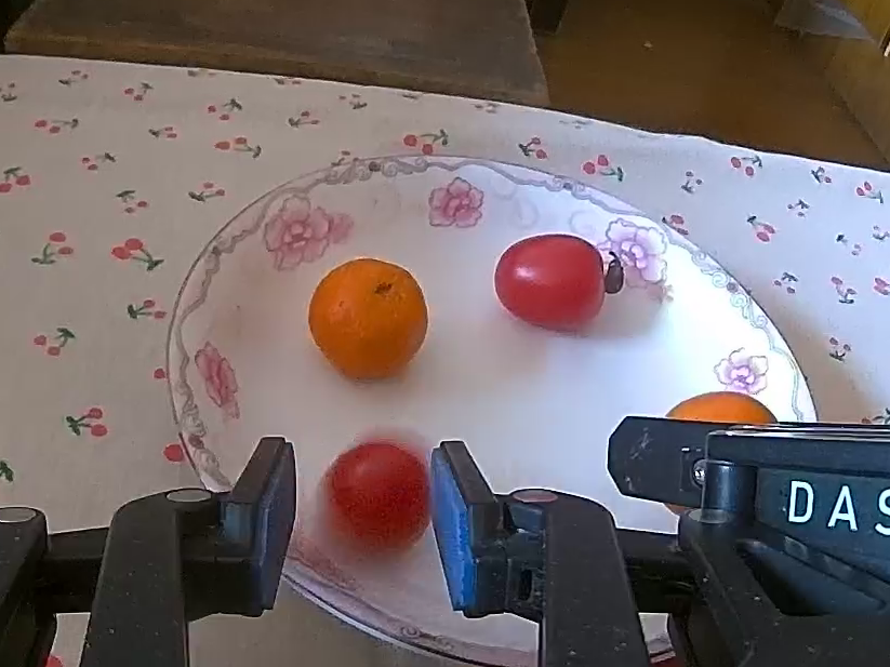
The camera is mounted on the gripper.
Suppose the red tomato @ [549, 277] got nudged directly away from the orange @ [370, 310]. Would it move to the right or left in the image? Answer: right
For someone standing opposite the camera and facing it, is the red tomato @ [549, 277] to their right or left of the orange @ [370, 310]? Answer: left
